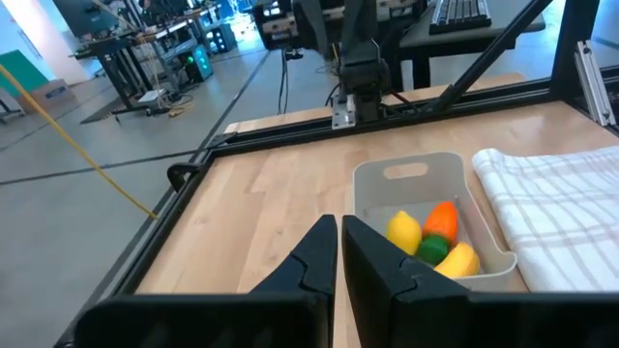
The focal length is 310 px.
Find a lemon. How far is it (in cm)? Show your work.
Location: (402, 236)
Edges: (389, 220), (420, 243)
Size in pixels = √((420 - 389)² + (243 - 220)²) = 39 px
Physical size ≈ 4.4 cm
Distance = focal length × physical size / size in pixels = 310 × 4.4 / 39 = 35.0 cm
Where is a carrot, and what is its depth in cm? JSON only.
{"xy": [441, 221], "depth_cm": 37.6}
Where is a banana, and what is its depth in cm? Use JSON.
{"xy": [458, 265], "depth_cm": 32.1}
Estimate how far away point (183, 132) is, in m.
3.299
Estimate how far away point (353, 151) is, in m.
0.614
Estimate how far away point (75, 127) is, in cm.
440.6
